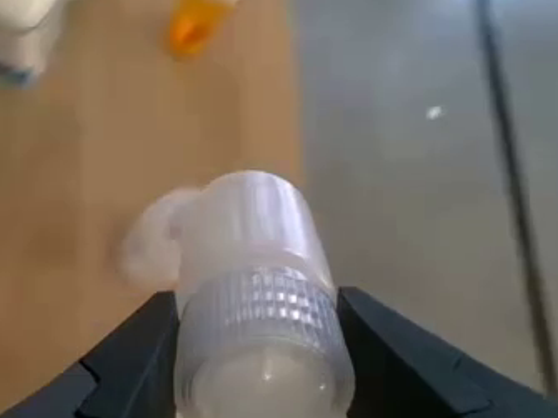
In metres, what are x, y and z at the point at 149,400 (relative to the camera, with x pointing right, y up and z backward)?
(-0.017, -0.026, -0.070)

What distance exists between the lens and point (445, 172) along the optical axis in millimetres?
1702

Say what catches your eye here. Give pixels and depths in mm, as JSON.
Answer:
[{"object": "white bottle", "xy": [259, 312], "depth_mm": 88}]

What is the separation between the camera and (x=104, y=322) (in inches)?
9.24

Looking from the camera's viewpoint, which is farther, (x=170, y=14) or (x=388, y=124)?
(x=388, y=124)

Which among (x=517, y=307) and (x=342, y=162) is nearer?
(x=342, y=162)

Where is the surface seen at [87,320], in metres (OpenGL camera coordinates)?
(-0.086, -0.050, -0.232)

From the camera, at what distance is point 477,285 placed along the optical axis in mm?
1652

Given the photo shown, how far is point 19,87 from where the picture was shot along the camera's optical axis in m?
0.243

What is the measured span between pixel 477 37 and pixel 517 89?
8.64 inches

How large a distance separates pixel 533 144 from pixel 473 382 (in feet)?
6.609

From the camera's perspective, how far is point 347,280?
1456mm

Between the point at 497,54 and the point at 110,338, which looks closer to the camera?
the point at 110,338

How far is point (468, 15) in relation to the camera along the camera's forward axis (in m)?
1.917

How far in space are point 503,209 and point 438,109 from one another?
0.369m

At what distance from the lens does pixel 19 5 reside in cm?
17.7

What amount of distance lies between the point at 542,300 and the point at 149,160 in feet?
5.730

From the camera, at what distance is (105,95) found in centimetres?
26.3
